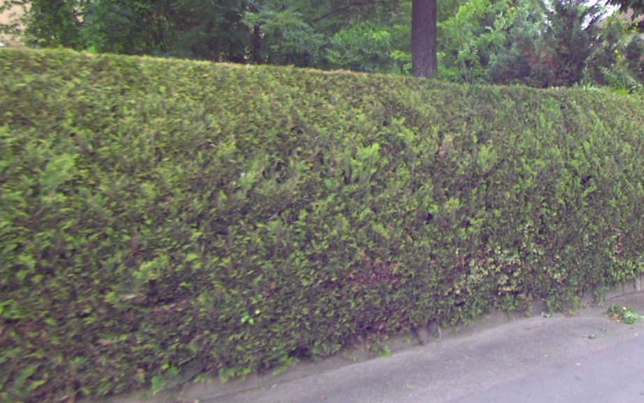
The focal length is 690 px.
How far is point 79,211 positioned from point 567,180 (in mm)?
3123

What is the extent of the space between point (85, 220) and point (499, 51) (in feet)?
25.2

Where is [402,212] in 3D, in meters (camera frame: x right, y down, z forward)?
(0.46, 0.06, 3.94)

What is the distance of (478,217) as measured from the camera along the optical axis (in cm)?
428

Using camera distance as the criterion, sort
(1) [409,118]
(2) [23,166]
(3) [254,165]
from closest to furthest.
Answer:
(2) [23,166], (3) [254,165], (1) [409,118]

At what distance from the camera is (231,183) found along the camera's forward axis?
11.2 ft

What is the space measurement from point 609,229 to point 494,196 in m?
1.32

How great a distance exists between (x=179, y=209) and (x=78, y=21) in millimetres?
8138

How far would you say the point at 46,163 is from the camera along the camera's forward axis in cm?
301

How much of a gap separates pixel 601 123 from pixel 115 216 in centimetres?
344

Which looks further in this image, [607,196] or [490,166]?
[607,196]

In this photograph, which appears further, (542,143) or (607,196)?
(607,196)

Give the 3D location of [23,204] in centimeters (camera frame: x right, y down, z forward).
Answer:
(-114, 0, 297)

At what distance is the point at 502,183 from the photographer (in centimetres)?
433

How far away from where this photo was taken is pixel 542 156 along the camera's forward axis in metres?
4.49

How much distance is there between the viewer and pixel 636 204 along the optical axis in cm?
518

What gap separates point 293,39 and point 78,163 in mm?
5511

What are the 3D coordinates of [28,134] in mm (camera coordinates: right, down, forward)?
(-1139, -265, 2977)

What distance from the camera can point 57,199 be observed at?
3034 mm

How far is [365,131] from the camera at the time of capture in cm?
377

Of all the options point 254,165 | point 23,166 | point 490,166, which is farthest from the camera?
point 490,166

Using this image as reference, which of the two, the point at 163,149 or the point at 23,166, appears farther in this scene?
the point at 163,149

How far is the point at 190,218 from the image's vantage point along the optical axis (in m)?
3.30
